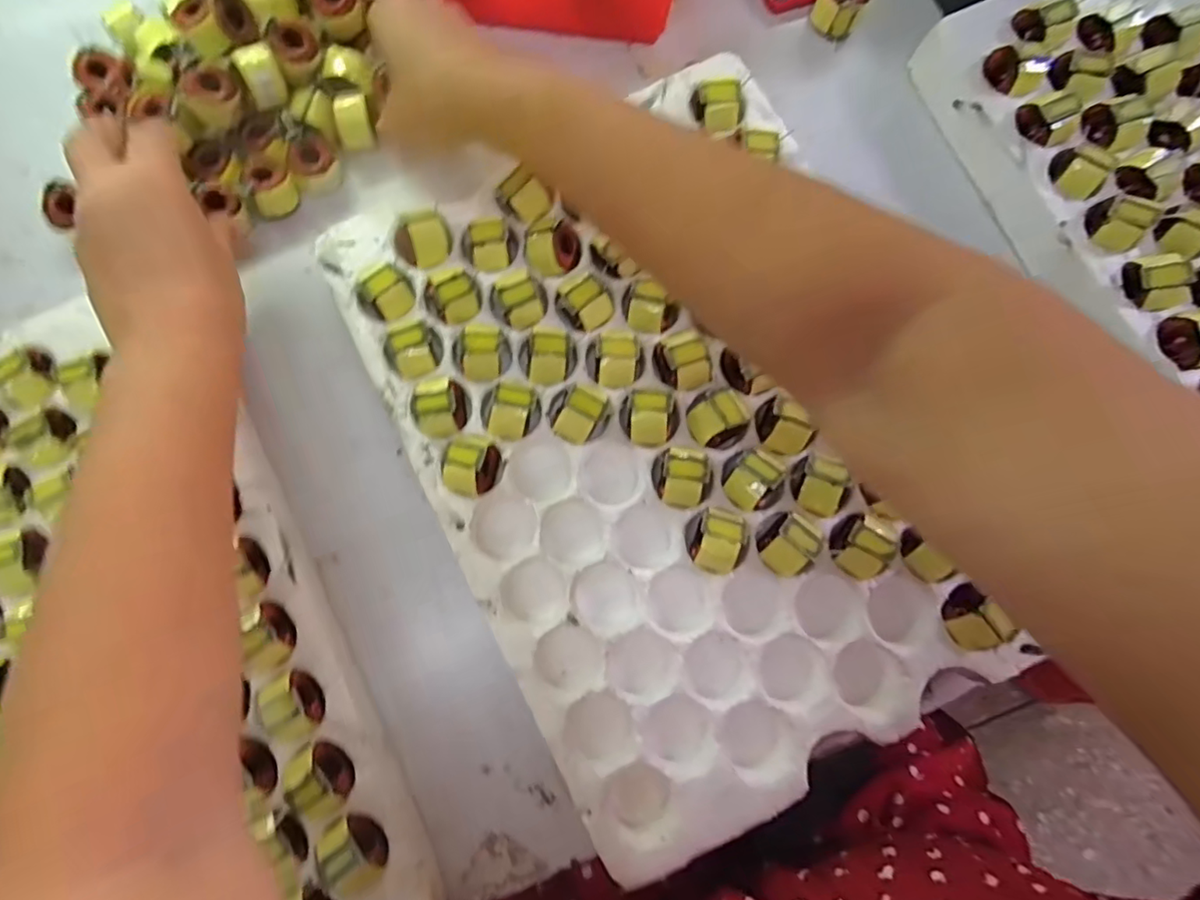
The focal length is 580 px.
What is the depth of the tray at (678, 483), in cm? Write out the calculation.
Endpoints: (388, 203), (732, 837)
Actual size ≈ 39.7 cm
Size in the image = √((732 − 388)² + (837 − 203)²) = 721 px
Depth = focal length × actual size ÷ size in the image = 580 × 39.7 ÷ 721 = 31.9 cm
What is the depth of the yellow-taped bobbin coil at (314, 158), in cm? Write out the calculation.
Endpoints: (313, 132), (313, 191)
Actual size ≈ 3.8 cm
Size in the image = 191 − 132 = 59 px
Depth = focal length × actual size ÷ size in the image = 580 × 3.8 ÷ 59 = 37.4 cm
